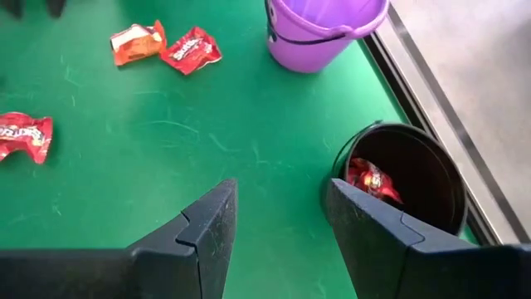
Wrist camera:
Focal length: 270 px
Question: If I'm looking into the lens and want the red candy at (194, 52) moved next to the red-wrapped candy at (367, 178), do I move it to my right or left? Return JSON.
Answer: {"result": "left"}

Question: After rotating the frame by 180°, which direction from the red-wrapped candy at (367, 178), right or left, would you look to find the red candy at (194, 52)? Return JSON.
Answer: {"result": "right"}

